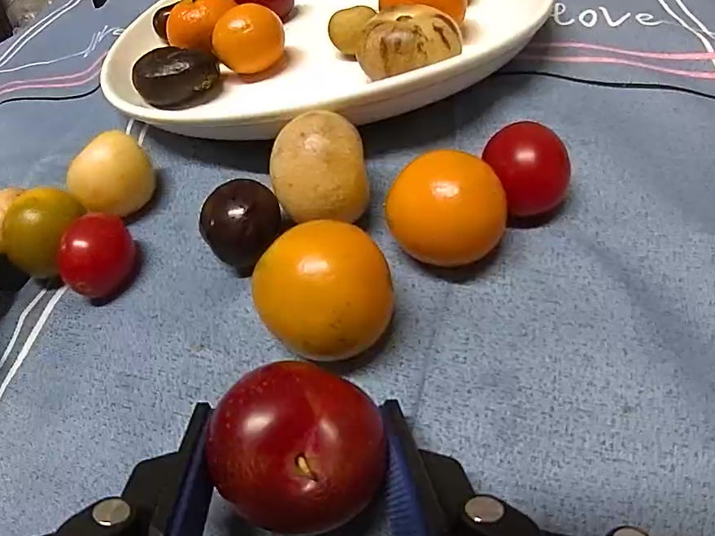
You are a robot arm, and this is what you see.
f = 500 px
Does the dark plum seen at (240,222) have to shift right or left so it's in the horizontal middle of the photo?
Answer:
right
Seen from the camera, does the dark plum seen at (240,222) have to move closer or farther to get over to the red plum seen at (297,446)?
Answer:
closer
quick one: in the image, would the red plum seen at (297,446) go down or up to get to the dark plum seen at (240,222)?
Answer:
up
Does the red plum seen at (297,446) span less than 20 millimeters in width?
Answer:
no
